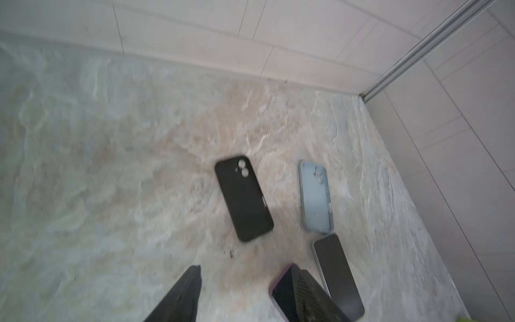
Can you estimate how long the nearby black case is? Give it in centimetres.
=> 15.0
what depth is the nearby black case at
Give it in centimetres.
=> 34.1
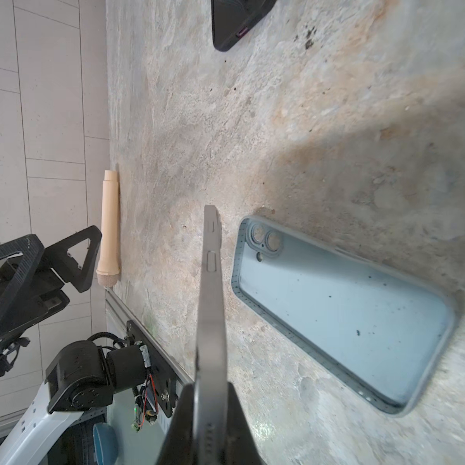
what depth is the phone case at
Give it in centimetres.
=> 16.9
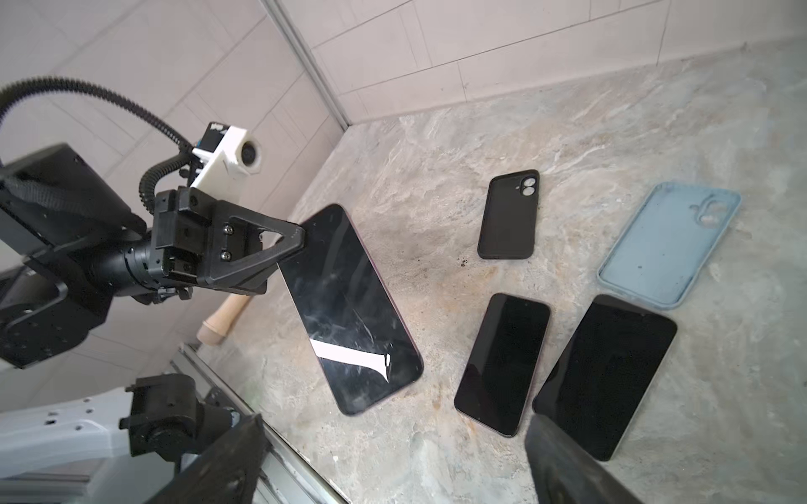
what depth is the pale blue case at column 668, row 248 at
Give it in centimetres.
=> 30.9
